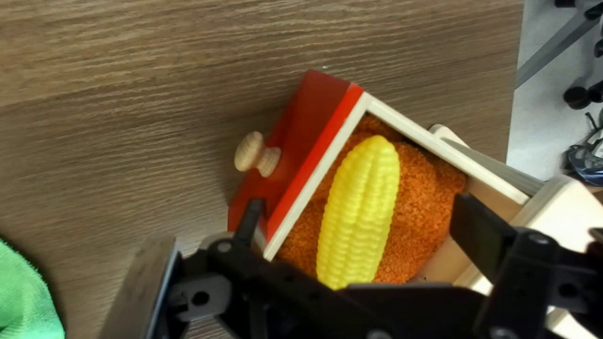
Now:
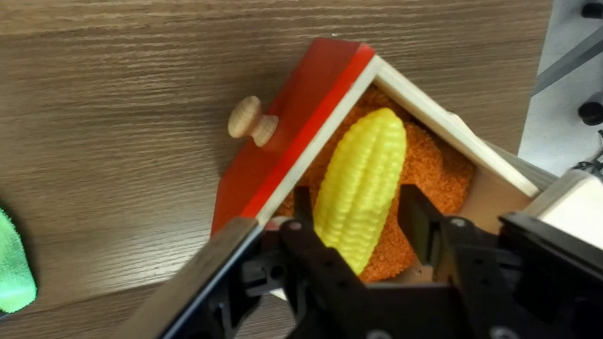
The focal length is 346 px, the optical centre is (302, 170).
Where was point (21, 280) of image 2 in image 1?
[51, 327]
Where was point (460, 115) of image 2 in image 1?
[449, 125]
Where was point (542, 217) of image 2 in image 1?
[531, 224]
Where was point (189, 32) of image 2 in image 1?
[191, 80]
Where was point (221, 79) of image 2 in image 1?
[224, 118]
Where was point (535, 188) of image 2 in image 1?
[523, 195]
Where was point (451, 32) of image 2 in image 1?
[432, 52]
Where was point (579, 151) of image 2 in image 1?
[569, 135]
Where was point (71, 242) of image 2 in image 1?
[95, 284]
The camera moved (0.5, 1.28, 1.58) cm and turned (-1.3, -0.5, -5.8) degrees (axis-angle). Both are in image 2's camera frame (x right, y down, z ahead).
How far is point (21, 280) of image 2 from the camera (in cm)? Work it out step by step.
In image 1: (51, 327)
Lens distortion: small
With the camera's turn undone = (51, 327) rotated by (1.3, 0.5, 5.8) degrees = (44, 291)
Parallax in x = 44 - 21 = 23 px
Pixels from centre = 44 - 302 = -258 px
Depth = (focal length * move right - pixels from centre * move ahead) / parallax = (346 * 0.5 - (-258) * 1.58) / 23 = (173 - (-407.64)) / 23 = 580.64 / 23 = 25.2 cm
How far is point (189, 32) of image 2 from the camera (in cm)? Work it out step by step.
In image 1: (191, 80)
Lens distortion: small
With the camera's turn undone = (191, 80) rotated by (1.3, 0.5, 5.8) degrees = (204, 61)
Parallax in y = 61 - 32 = 29 px
Pixels from centre = 61 - 170 = -109 px
Depth = (focal length * move down - pixels from centre * move ahead) / parallax = (346 * 1.28 - (-109) * 1.58) / 29 = (442.88 - (-172.22)) / 29 = 615.1 / 29 = 21.2 cm
